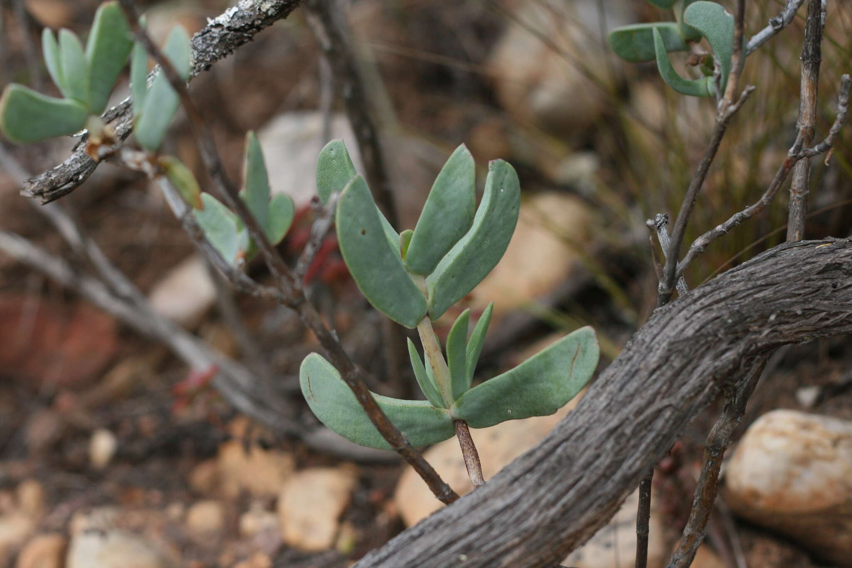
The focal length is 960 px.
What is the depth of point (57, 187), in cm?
18.7
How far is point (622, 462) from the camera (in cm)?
17.5
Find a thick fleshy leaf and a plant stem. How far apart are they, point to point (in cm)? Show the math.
Thick fleshy leaf: at (477, 242), depth ≈ 18.9 cm
Plant stem: at (449, 400), depth ≈ 19.9 cm
Difference across the image ≈ 3.3 cm
Depth difference = 19.9 - 18.9 = 1.0 cm
Distance = √(difference across the image² + depth difference²) = √(3.3² + 1.0²) = 3.4 cm
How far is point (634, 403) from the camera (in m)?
0.18
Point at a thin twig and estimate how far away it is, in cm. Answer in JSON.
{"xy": [665, 245], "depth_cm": 21.3}
